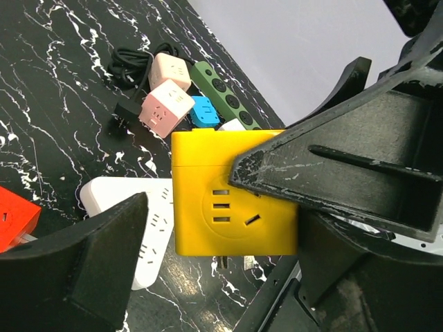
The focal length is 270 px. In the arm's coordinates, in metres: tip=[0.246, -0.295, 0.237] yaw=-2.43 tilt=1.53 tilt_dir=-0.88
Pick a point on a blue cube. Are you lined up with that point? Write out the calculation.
Blue cube: at (204, 111)
Going straight down, the gripper lands at: (218, 203)
Error right in the picture ≈ 0.092 m, after correcting for the viewing angle (in raw pixels, the point is left of the landing spot)
Error up in the picture ≈ 0.329 m
Picture right, in the arm's axes = (cos(yaw), sin(yaw)) = (cos(-2.43), sin(-2.43)) = (-0.757, -0.653)
Picture up, in the arm's axes = (-sin(yaw), cos(yaw)) = (0.653, -0.757)
Move = error right · picture right + error up · picture up = 0.092 · (-0.757, -0.653) + 0.329 · (0.653, -0.757) = (0.145, -0.309) m
Goal = tip + move = (0.246, -0.295) + (0.145, -0.309) = (0.391, -0.604) m
Length of the move = √(0.145² + (-0.309)²) = 0.341 m
Lined up (within 0.02 m)? 0.341 ≥ 0.02, so no
